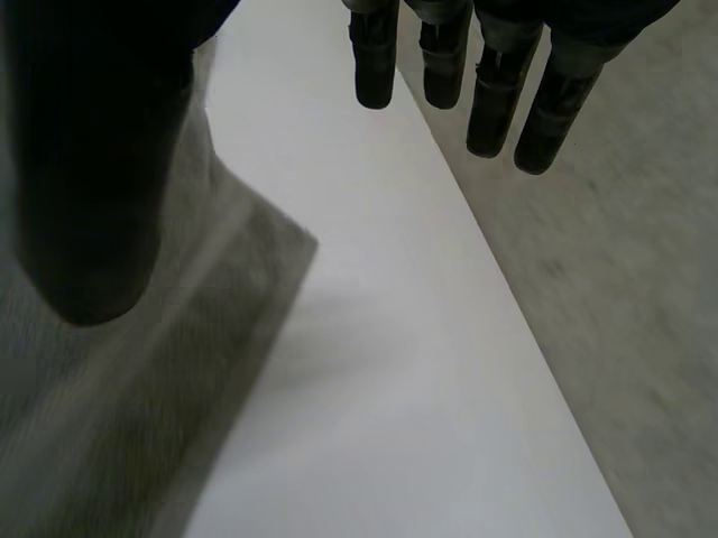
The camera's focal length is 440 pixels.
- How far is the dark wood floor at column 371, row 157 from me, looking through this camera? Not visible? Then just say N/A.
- N/A
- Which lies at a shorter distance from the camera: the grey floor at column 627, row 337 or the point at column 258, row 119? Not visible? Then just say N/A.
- the point at column 258, row 119
